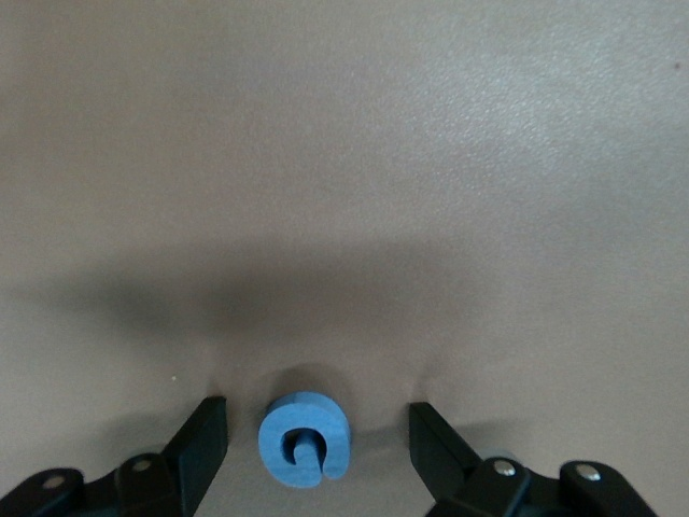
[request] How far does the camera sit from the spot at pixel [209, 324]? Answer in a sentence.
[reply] The estimated depth of the spot at pixel [209, 324] from the camera is 14.6 cm.
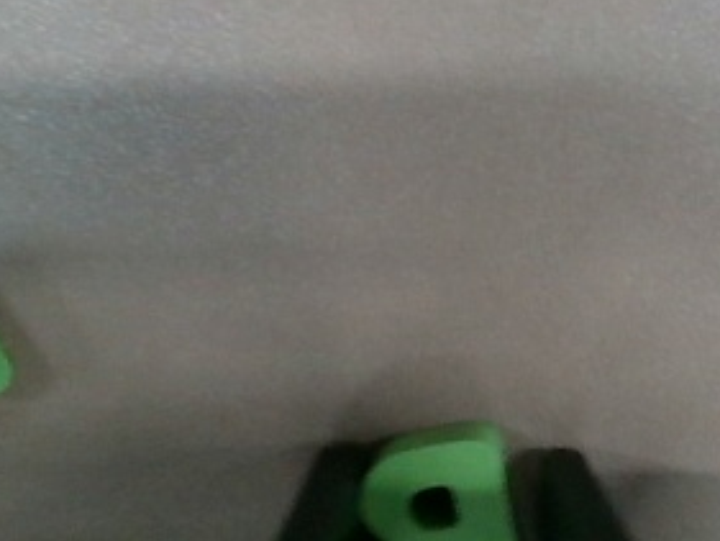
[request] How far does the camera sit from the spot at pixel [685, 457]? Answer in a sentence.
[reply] The estimated depth of the spot at pixel [685, 457] from the camera is 15.2 cm.
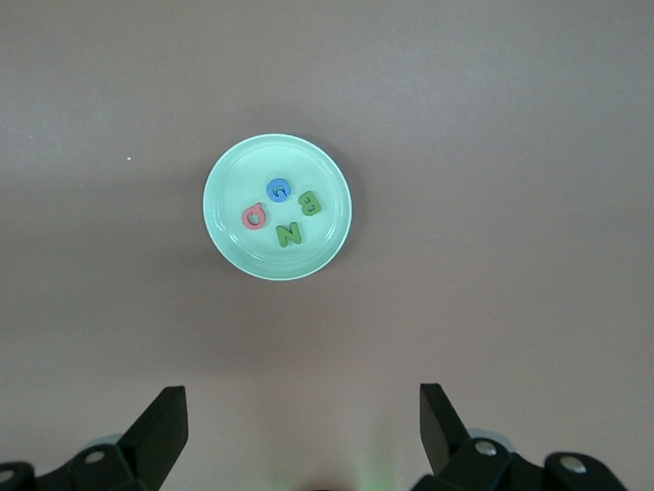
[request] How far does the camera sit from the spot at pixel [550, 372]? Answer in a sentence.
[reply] The estimated depth of the spot at pixel [550, 372] from the camera is 61.0 cm.
